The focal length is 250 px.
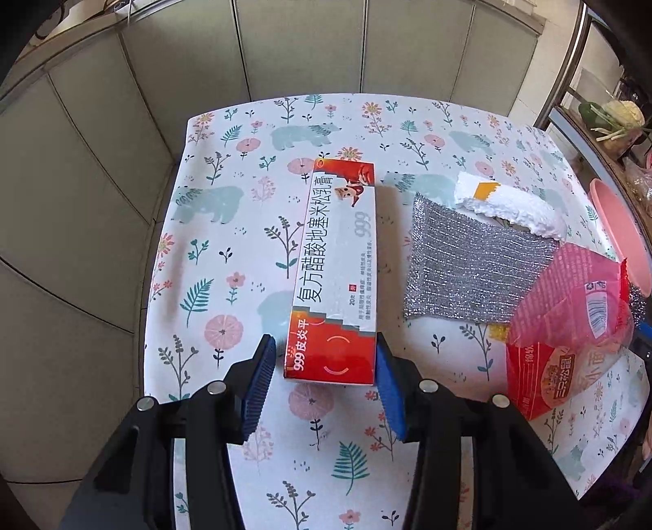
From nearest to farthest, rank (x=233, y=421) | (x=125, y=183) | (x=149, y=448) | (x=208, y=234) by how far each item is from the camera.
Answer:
(x=149, y=448)
(x=233, y=421)
(x=208, y=234)
(x=125, y=183)

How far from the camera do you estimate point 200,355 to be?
12.4cm

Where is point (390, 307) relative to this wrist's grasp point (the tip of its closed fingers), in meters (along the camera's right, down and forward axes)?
(0.038, -0.018, 0.008)

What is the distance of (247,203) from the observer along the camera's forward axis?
170 millimetres

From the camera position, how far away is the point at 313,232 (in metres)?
0.131

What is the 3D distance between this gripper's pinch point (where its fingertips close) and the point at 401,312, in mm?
47

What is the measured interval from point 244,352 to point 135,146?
2.763 ft

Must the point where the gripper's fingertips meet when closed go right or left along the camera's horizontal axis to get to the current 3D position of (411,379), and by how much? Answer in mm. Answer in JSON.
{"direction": "right", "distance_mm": 32}

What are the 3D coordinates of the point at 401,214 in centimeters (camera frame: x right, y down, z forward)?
(5.4, -4.4, 16.6)

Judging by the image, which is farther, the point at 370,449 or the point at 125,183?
the point at 125,183

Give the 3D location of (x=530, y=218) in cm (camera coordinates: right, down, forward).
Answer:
(14.3, -4.1, 12.7)

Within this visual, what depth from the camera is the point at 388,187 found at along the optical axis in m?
0.177

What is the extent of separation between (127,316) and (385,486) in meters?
0.708

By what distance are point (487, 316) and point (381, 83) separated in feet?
3.070

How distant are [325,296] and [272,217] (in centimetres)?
7.8

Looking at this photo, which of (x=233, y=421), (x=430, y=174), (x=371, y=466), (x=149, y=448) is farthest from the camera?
(x=430, y=174)

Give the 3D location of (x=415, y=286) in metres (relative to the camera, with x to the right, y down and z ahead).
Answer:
(0.053, 0.005, 0.139)

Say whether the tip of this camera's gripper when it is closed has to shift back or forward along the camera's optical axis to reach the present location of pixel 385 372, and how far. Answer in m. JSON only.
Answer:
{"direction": "back", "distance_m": 0.038}

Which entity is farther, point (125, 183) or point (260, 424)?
point (125, 183)

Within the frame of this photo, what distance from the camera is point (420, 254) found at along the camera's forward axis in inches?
5.65

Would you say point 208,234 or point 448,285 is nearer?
point 448,285

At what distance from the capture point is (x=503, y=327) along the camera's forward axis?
12.1 cm

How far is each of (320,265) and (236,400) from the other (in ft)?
0.242

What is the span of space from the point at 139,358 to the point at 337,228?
2.332 ft

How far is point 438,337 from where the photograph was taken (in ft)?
0.431

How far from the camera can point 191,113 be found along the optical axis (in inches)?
26.59

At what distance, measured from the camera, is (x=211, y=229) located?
0.161m
